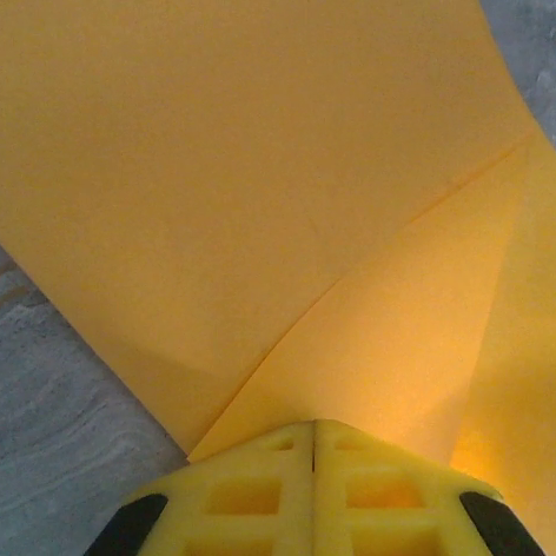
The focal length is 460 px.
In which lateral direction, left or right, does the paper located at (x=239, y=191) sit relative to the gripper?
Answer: left
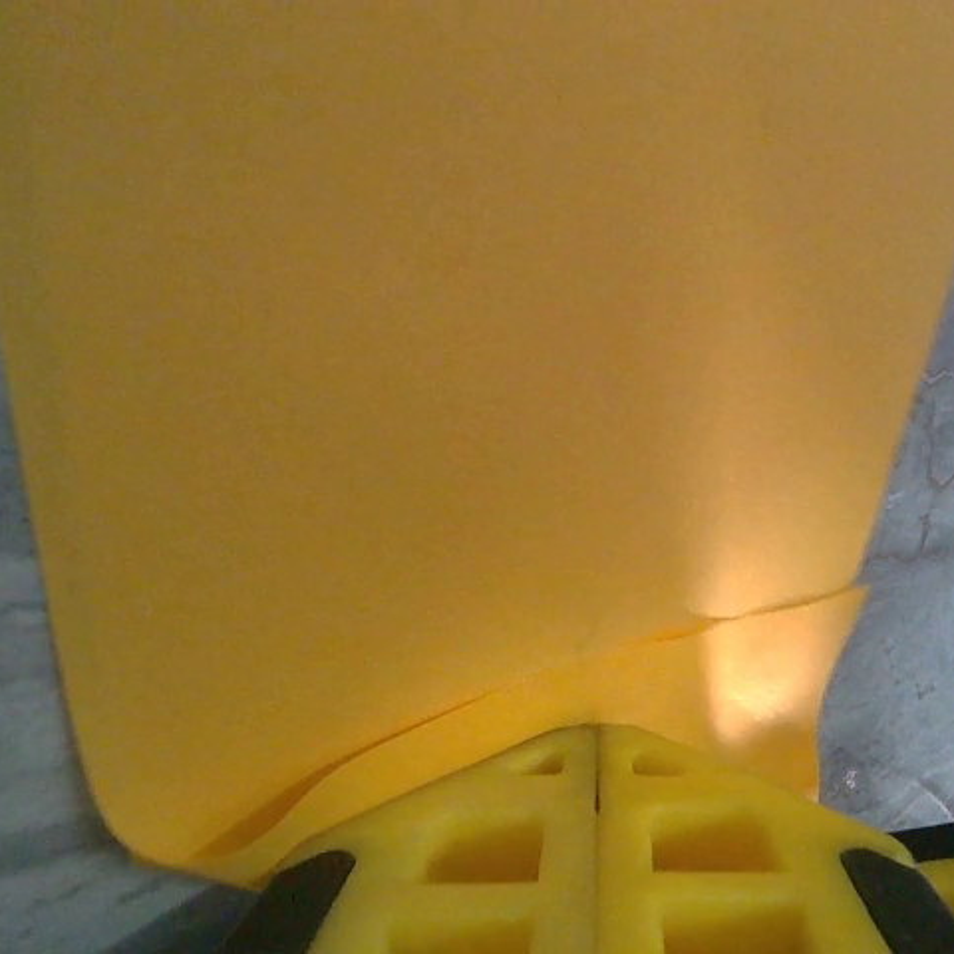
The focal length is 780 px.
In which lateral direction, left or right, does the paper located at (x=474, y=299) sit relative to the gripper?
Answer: left
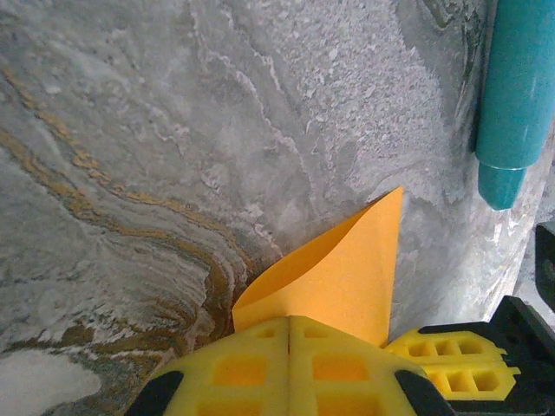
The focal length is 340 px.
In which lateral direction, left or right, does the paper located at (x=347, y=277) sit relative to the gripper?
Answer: right
